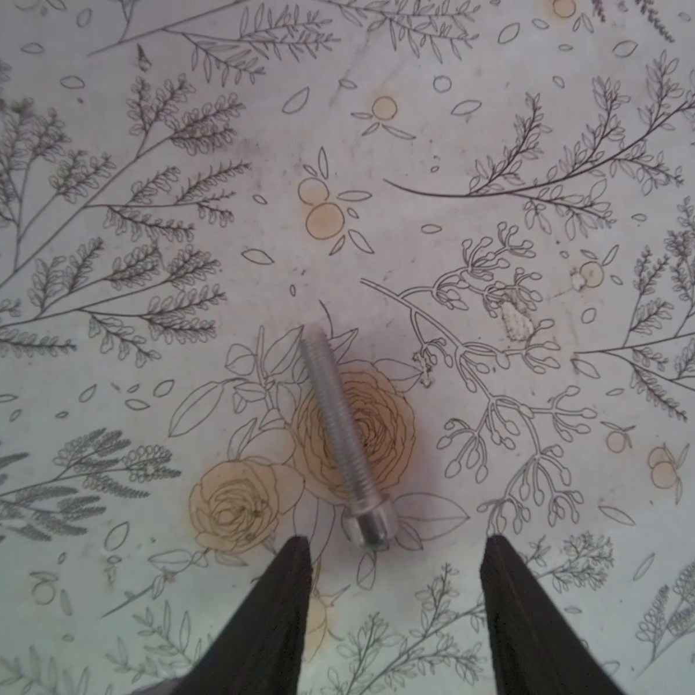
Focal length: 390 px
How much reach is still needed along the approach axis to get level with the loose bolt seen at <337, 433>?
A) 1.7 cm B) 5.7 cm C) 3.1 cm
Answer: C
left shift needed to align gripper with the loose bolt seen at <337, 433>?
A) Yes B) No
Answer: A
